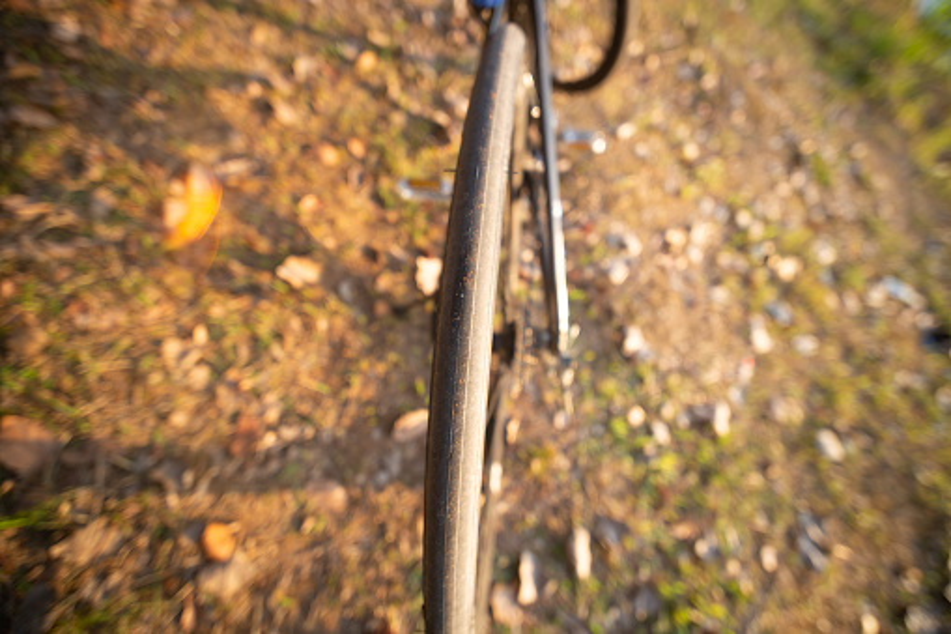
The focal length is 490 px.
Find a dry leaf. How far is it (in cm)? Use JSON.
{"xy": [191, 208], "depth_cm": 46.5}
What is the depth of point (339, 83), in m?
0.57
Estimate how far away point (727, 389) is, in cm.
55.6
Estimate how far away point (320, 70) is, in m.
0.57
